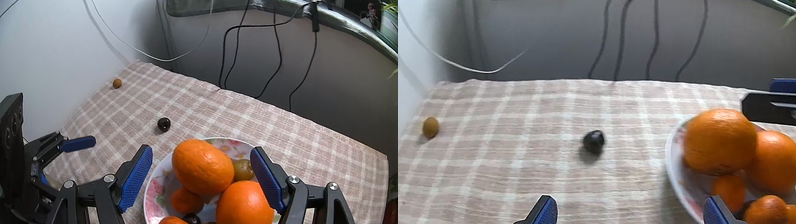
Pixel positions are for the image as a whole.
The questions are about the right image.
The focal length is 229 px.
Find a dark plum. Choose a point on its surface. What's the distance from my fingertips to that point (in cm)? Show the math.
Where the fingertips would meet: at (630, 196), depth ≈ 13.1 cm
Dark plum: at (593, 142), depth ≈ 23.2 cm
Ahead = object depth - fingertip depth = 23.2 - 13.1 = 10.1 cm
Right of the fingertips ≈ -3.8 cm
Down from the fingertips ≈ -3.0 cm
Straight-line distance = sqrt(ahead^2 + right^2 + down^2) = sqrt(10.1^2 + (-3.8)^2 + (-3.0)^2) = 11.2 cm
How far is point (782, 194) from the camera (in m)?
0.195
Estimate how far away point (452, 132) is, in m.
0.227
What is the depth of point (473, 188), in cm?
18.3
